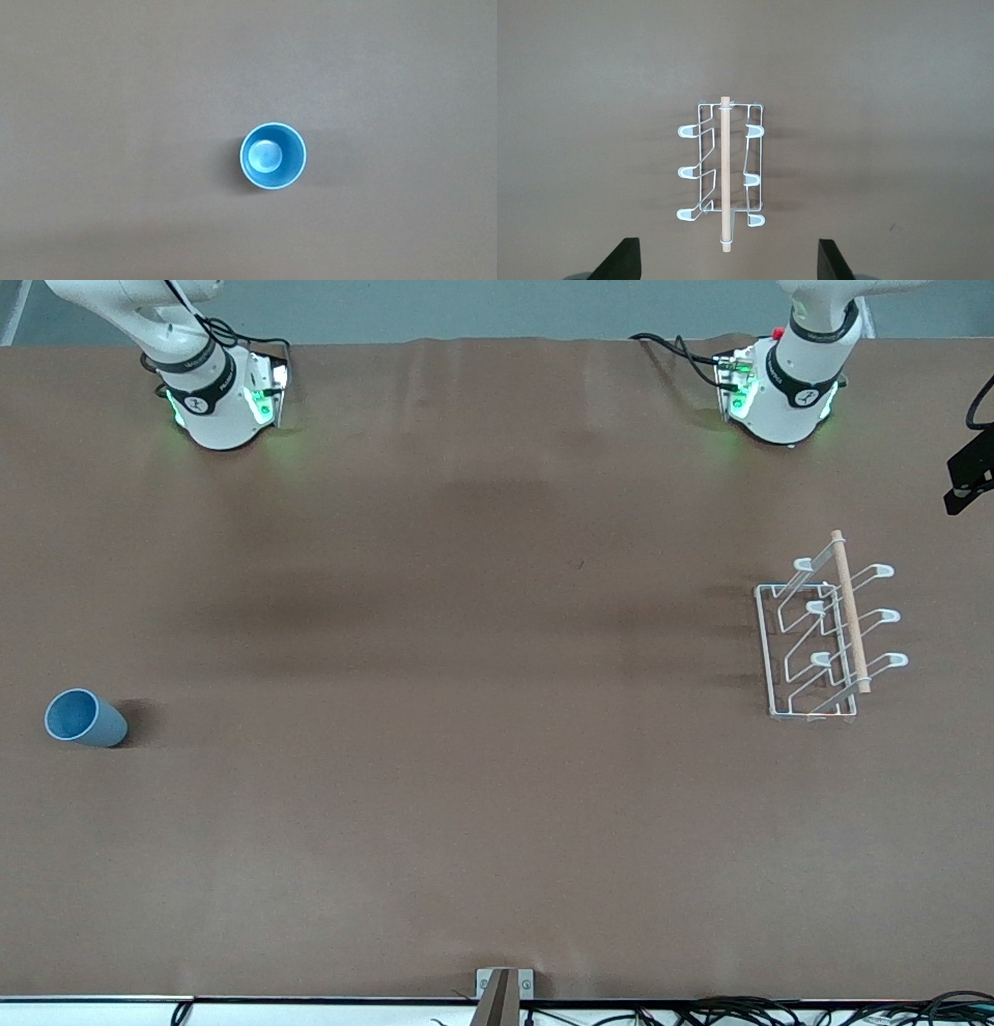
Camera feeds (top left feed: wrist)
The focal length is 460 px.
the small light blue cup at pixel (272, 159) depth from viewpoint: 63.5 cm
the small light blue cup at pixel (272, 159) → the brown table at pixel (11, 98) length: 37.8 cm
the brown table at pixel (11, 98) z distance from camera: 65.1 cm
